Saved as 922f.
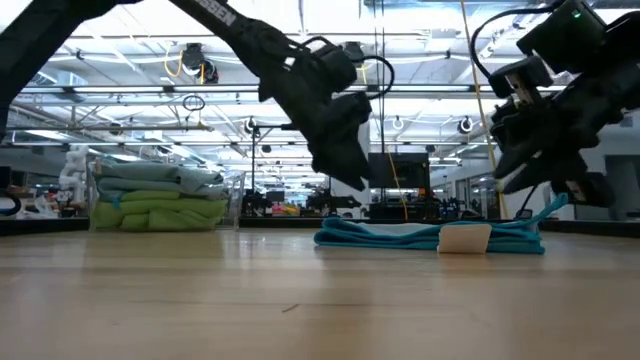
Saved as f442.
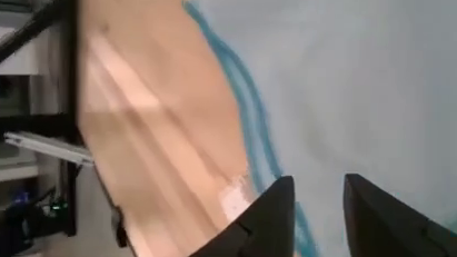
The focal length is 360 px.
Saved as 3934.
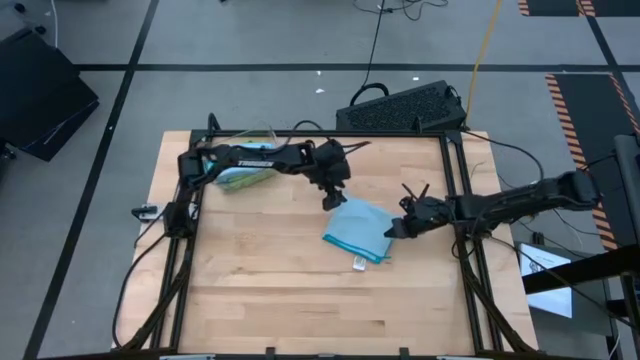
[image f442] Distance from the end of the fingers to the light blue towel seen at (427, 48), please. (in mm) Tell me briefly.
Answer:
Straight-line range from the fingertips to the light blue towel seen at (427, 48): 75 mm.
